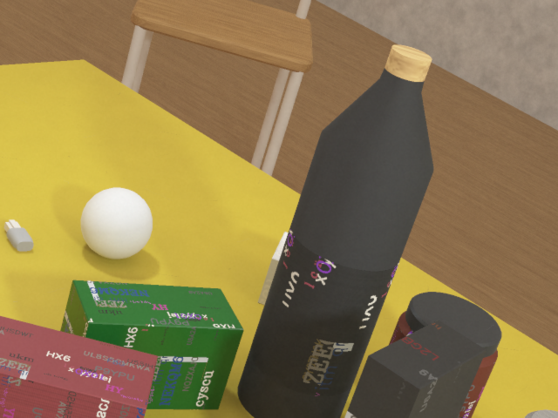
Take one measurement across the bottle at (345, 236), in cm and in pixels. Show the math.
Actual span ≈ 8.6 cm
Opposite edges: (293, 219), (401, 255)
Span in the image = √((401 - 293)² + (255 - 219)²) = 114 px
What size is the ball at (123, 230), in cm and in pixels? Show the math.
Actual span ≈ 6.6 cm
Opposite edges: (91, 198), (142, 249)
Span in the image = √((142 - 91)² + (249 - 198)²) = 72 px
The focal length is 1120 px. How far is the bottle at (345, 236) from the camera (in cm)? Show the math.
Distance from the camera = focal length × actual span / span in the image = 1120 × 8.6 / 114 = 84.5 cm
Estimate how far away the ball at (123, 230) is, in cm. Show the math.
Distance from the camera = focal length × actual span / span in the image = 1120 × 6.6 / 72 = 102.7 cm
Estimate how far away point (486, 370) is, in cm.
90.6
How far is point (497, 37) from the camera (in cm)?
453.8
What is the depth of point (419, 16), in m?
4.789
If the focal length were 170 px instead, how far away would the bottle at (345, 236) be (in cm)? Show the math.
Distance from the camera = focal length × actual span / span in the image = 170 × 8.6 / 114 = 12.8 cm
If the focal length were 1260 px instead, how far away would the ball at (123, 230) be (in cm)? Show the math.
Distance from the camera = focal length × actual span / span in the image = 1260 × 6.6 / 72 = 115.5 cm
